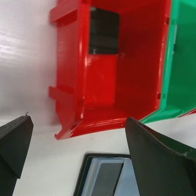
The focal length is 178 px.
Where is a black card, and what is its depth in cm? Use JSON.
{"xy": [104, 30], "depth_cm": 24.4}
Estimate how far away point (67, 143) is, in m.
0.257
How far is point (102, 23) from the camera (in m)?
0.240
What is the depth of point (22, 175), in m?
0.230
